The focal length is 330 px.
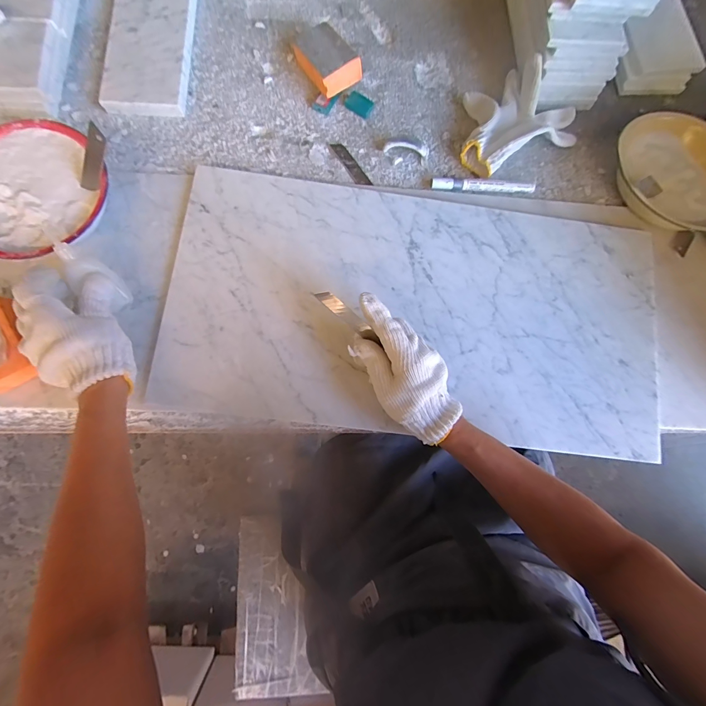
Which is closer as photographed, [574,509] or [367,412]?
[574,509]

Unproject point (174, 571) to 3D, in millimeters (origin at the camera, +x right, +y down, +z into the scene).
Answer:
(-577, 707, 1077)

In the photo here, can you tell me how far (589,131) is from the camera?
0.525 meters

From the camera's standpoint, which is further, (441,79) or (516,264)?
(441,79)

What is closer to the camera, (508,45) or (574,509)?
(574,509)

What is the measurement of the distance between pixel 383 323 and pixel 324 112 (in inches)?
14.40

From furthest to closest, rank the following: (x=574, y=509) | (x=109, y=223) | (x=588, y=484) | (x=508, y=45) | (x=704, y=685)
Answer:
(x=588, y=484)
(x=508, y=45)
(x=109, y=223)
(x=574, y=509)
(x=704, y=685)

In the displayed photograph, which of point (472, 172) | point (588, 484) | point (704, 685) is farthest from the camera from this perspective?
point (588, 484)

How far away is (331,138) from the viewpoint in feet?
1.577

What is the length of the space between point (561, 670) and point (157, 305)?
1.608 ft

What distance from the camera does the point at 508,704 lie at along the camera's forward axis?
0.194 meters

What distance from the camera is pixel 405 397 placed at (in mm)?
340

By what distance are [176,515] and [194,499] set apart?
0.232ft

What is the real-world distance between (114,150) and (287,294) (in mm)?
326

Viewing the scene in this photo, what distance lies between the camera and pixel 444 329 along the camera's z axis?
0.412m

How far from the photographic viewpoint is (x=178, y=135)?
1.534ft

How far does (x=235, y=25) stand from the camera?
0.517m

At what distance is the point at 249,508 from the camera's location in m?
1.129

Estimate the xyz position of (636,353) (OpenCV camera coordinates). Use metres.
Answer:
(0.358, 0.000, 0.420)

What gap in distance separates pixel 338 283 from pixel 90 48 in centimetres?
52.7

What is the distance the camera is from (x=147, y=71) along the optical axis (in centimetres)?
46.0

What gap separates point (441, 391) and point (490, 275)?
183mm

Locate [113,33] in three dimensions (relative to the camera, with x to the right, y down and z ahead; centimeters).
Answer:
(-34.1, -45.5, 47.4)
